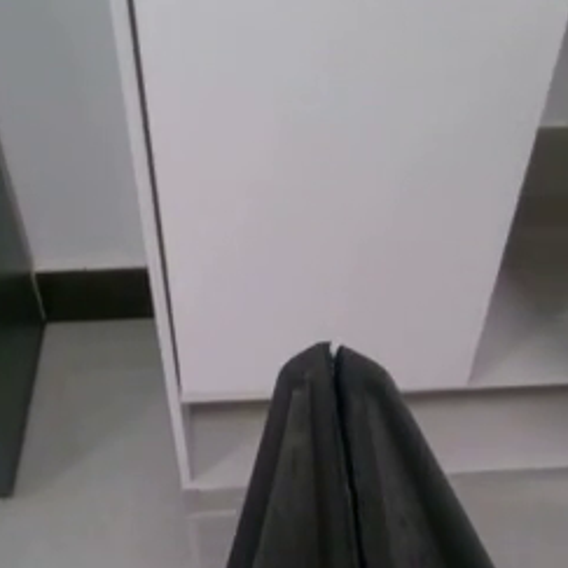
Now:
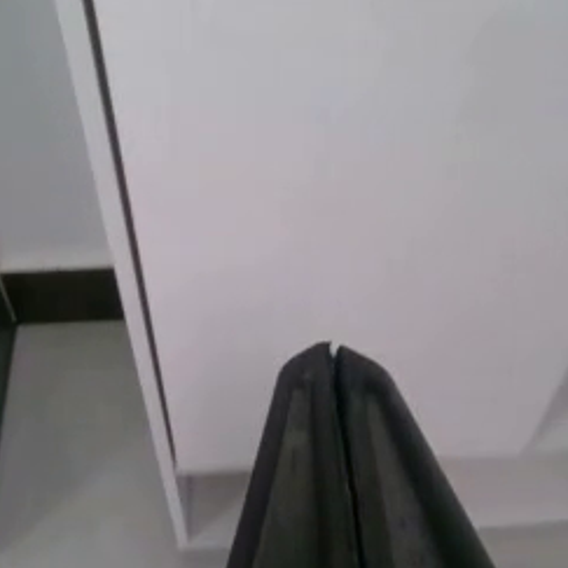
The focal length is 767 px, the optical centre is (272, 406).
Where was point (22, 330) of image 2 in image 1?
[50, 328]
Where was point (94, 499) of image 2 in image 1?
[112, 456]
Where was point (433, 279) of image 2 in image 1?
[377, 212]
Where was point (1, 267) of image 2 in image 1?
[36, 267]
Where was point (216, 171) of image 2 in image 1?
[212, 119]
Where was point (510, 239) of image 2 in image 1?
[431, 177]
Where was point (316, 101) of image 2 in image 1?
[281, 63]
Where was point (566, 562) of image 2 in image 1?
[520, 503]
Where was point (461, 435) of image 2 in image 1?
[415, 368]
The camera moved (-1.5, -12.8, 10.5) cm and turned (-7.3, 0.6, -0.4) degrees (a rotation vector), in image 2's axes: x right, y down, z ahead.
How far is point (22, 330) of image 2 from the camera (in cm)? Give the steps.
In image 1: (50, 328)
Lens distortion: small
With the camera's turn undone = (50, 328) rotated by (7.3, -0.6, 0.4) degrees = (37, 225)
Disparity in y = 225 - 330 = -105 px
Pixels from centre = 225 - 406 = -181 px
Depth = (focal length * move down - pixels from centre * move ahead) / disparity = (767 * (-12.8) - (-181) * 10.5) / (-105) = (-9817.6 - (-1900.5)) / (-105) = -7917.1 / (-105) = 75.4 cm
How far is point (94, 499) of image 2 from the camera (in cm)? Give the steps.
In image 1: (112, 456)
Lens distortion: small
With the camera's turn undone = (112, 456) rotated by (7.3, -0.6, 0.4) degrees = (104, 357)
Disparity in y = 357 - 499 = -142 px
Pixels from centre = 357 - 406 = -49 px
Depth = (focal length * move down - pixels from centre * move ahead) / disparity = (767 * (-12.8) - (-49) * 10.5) / (-142) = (-9817.6 - (-514.5)) / (-142) = -9303.1 / (-142) = 65.5 cm
